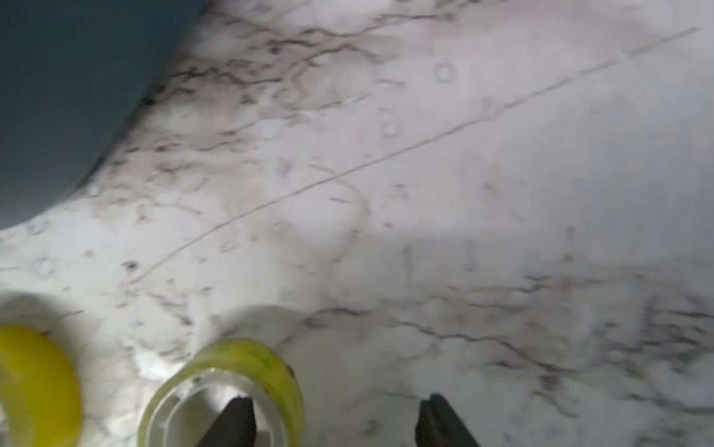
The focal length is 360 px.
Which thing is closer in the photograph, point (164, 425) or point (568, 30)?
point (164, 425)

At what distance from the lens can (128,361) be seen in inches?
4.17

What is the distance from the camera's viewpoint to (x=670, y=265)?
0.365 ft

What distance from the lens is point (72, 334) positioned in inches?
4.16

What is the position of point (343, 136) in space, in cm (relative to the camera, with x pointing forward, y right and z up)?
(11.0, -0.5, 2.5)

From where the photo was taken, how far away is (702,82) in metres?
0.113

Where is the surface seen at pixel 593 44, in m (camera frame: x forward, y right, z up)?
(0.112, 0.071, 0.051)

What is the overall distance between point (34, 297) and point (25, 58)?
7.7cm

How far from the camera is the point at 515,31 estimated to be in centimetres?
11.2

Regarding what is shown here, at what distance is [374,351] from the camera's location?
108 mm

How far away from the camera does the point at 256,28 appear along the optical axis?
4.32 inches

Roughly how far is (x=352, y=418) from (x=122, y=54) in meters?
0.110

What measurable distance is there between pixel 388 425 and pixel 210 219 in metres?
0.078

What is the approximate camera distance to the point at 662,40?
0.113m

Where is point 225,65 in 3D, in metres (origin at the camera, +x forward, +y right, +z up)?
(0.109, -0.041, 0.046)

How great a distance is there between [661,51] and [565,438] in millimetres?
111

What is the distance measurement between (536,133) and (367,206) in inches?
2.15

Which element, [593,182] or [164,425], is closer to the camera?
[164,425]

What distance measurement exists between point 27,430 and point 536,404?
0.139 meters

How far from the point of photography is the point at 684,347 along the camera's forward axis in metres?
0.111
